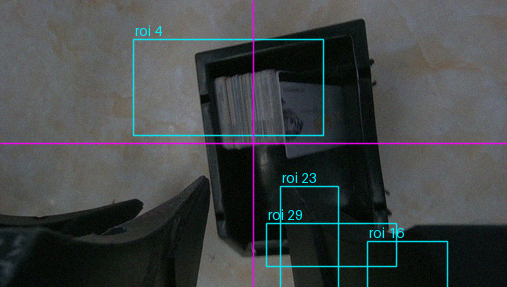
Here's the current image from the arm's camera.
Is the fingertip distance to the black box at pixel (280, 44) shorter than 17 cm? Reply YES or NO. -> YES
